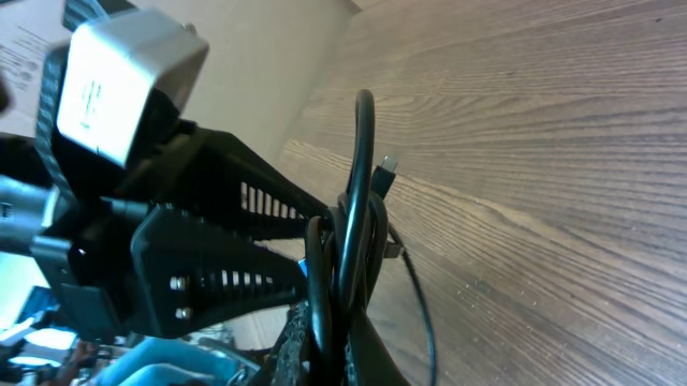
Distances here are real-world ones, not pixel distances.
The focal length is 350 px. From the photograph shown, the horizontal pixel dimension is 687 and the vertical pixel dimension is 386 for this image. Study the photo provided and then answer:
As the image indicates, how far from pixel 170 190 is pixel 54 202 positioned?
4.8 cm

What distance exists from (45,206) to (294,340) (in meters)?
0.140

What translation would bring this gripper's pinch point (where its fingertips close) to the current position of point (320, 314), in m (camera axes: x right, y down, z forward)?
(-0.004, -0.007, -0.017)

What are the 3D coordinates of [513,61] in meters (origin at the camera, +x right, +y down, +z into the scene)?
(0.201, -0.151, 0.402)

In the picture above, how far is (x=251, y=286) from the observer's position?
155mm

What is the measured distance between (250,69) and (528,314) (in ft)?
2.673

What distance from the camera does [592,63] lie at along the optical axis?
1.058 feet

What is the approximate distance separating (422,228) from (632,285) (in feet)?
0.668

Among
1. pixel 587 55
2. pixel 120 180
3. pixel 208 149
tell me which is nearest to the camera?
pixel 120 180

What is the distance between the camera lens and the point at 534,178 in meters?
0.321

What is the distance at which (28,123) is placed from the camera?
68.3cm

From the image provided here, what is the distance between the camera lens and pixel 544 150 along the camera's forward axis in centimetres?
32.5

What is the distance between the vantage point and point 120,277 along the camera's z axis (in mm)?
140

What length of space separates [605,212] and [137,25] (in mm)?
316

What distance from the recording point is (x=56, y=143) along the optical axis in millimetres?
125

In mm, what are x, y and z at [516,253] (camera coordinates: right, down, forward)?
(155, 55, 305)

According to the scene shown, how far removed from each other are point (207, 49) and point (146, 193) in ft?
0.205

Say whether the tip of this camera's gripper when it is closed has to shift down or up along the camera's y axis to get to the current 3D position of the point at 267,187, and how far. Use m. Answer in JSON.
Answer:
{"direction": "up", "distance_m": 0.037}

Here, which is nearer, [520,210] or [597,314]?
[597,314]

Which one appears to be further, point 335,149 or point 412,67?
point 335,149

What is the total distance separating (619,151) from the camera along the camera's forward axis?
272mm

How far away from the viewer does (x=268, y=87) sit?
0.904 metres

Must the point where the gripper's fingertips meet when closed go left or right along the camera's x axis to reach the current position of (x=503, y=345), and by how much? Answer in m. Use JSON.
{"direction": "right", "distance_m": 0.133}

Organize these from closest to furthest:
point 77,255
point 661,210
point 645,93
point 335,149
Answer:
point 77,255
point 661,210
point 645,93
point 335,149

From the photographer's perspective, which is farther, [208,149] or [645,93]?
[645,93]

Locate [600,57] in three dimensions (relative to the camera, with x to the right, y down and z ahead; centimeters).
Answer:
(24.0, -12.3, 31.8)

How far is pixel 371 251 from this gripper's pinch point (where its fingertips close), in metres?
0.023
